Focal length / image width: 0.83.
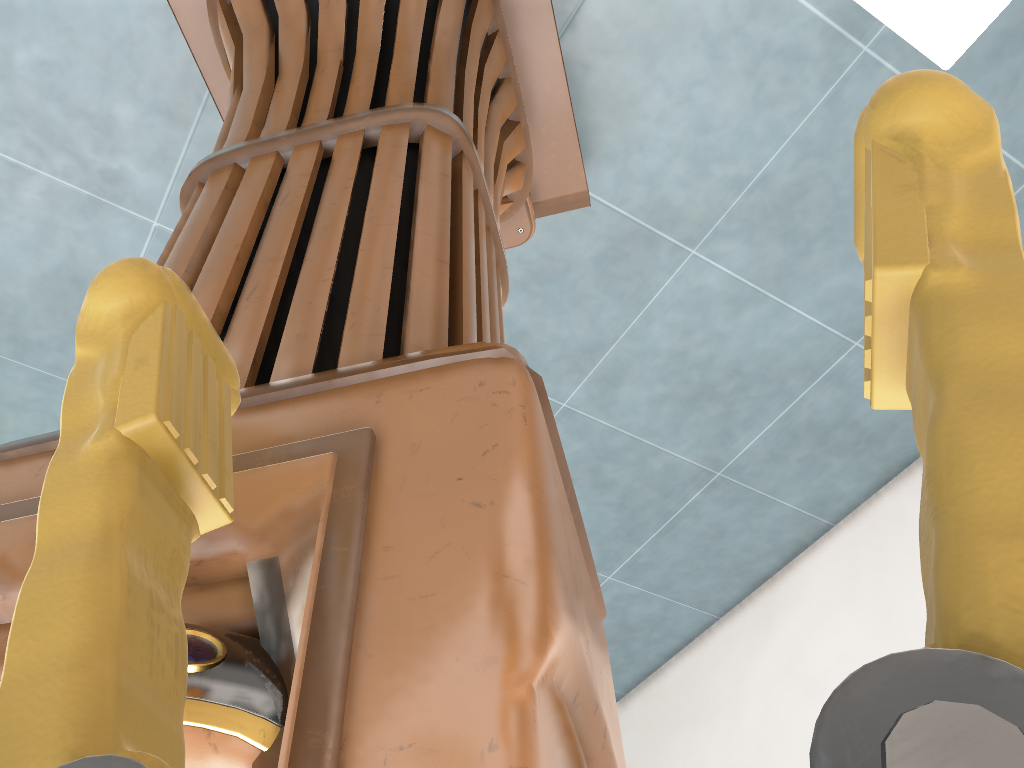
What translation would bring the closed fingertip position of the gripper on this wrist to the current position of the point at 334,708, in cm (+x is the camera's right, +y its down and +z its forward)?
(-5.5, 12.2, 13.3)

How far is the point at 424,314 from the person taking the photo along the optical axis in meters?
0.491

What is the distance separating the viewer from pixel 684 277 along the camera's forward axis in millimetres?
1508

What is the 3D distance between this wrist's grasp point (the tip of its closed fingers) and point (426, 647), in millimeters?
186

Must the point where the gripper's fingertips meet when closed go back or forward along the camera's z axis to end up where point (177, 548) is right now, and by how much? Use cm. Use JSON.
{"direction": "back", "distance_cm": 2.6}

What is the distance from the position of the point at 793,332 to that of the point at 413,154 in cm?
108.2

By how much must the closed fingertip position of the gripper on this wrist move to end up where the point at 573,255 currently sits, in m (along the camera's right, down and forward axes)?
(0.105, -0.199, 1.334)

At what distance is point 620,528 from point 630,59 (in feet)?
3.436

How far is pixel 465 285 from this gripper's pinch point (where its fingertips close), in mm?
427

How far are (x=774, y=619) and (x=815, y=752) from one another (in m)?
2.112

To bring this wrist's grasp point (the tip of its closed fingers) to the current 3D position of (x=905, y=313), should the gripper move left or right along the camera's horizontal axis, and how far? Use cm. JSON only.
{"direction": "right", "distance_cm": 4.3}

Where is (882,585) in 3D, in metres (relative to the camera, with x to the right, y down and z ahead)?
(0.772, 0.420, 1.788)

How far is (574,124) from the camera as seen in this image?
117.8 cm

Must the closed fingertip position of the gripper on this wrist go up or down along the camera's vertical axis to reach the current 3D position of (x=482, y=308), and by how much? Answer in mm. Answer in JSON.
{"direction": "up", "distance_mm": 31}

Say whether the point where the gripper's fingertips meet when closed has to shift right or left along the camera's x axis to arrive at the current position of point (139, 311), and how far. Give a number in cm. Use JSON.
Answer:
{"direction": "left", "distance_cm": 5.4}

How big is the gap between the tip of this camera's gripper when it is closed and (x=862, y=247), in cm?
5.1

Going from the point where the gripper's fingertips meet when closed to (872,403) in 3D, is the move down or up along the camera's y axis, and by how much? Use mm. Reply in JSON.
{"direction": "down", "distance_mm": 24}

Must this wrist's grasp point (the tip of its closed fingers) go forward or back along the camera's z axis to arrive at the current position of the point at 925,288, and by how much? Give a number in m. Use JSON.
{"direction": "back", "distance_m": 0.044}

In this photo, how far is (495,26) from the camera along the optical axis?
3.307 feet

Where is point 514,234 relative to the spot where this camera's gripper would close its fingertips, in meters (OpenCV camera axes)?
(0.003, -0.189, 1.070)
